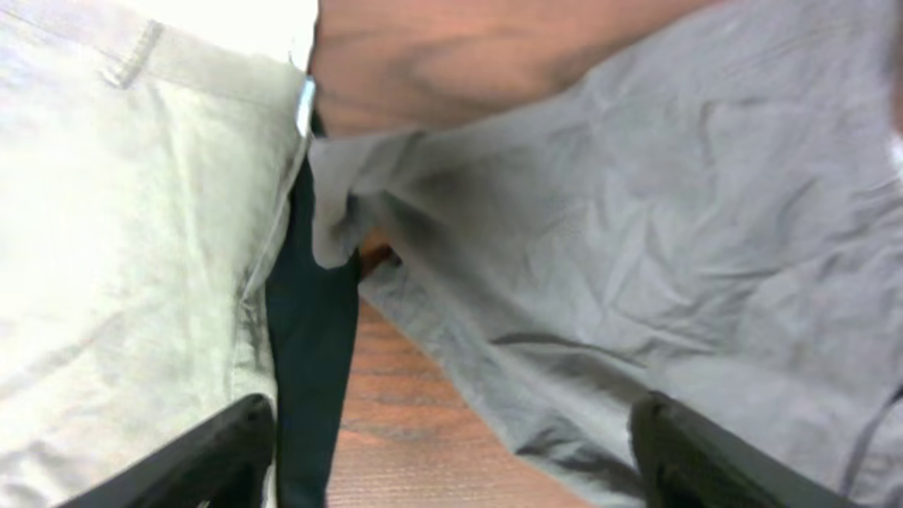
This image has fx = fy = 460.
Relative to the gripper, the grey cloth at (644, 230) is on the right.
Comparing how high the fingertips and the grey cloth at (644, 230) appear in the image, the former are lower.
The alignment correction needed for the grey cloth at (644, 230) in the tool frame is 5in to the right and 2in down.
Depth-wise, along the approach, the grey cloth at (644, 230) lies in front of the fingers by 9in.
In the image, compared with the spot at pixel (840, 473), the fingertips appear higher.
